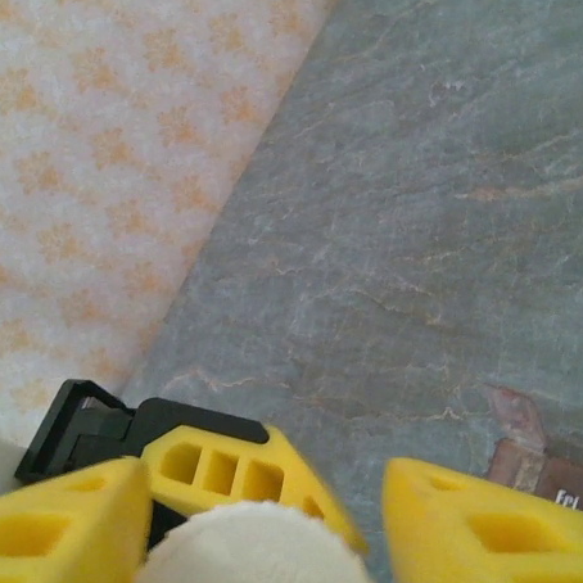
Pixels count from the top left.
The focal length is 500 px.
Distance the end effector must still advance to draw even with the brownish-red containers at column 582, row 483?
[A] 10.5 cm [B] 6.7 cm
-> [A] 10.5 cm
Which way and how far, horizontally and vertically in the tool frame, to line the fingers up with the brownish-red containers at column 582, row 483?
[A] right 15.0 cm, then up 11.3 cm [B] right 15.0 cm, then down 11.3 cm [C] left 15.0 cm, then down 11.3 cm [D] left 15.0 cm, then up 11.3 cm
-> [B] right 15.0 cm, then down 11.3 cm
